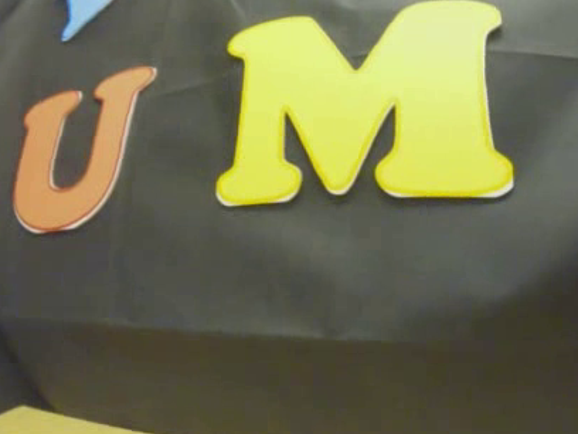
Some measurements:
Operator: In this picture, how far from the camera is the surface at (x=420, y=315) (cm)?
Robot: ~43.9 cm
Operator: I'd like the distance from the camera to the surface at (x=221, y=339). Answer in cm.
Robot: ~50.9 cm
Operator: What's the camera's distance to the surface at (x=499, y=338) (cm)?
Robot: ~40.6 cm
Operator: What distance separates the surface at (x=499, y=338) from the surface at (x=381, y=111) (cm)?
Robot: ~31.7 cm
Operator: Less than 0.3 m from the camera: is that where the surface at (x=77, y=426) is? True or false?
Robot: false
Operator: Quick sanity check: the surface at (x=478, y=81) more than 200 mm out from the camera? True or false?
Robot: true
